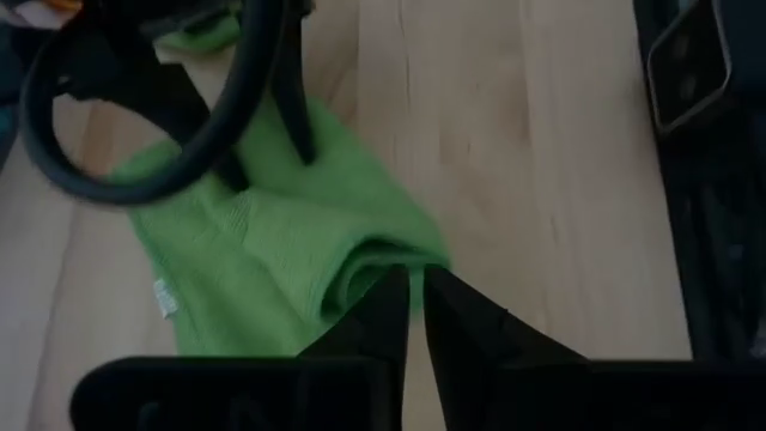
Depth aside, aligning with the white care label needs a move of 12.9 centimeters to the left and 6.0 centimeters down.
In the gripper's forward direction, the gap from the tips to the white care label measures 8.5 centimeters.
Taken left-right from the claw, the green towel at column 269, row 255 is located 6.4 centimeters to the left.
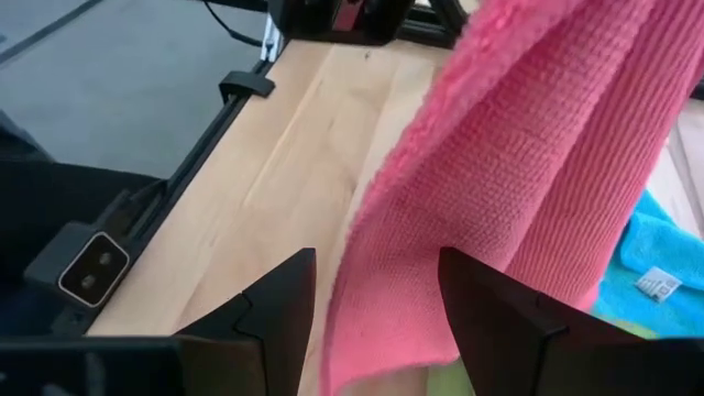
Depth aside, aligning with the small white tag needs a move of 23.0 centimeters to the right and 10.3 centimeters down.
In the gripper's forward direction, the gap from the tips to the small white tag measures 14.1 centimeters.
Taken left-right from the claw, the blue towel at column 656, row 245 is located 24.0 centimeters to the right.
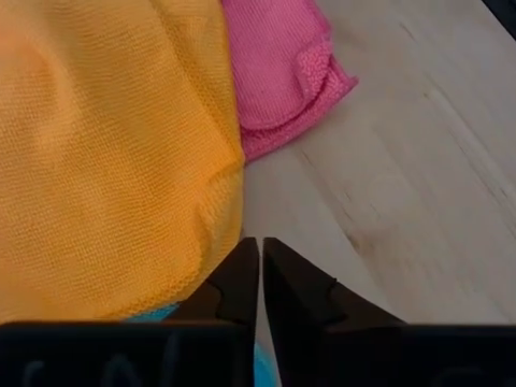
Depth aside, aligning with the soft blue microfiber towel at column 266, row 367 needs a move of 0.5 centimeters to the right and 7.9 centimeters down.
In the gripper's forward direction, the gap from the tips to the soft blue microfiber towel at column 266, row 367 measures 3.3 centimeters.
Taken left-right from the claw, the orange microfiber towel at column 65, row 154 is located 7.6 centimeters to the left.
